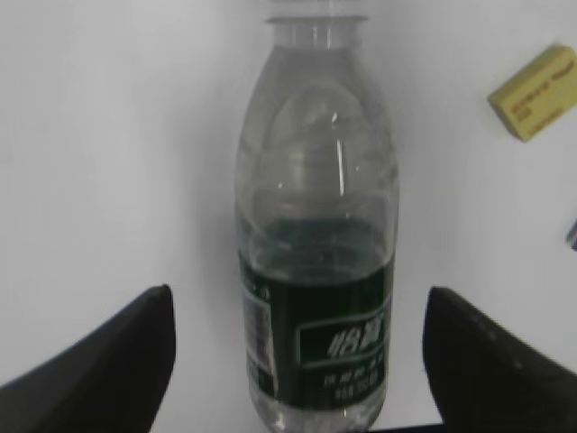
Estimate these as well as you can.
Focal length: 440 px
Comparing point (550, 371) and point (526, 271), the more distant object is point (526, 271).
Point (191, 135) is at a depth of 180 mm.
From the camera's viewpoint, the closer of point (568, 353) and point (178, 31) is point (178, 31).
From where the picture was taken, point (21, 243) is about 195 mm away.
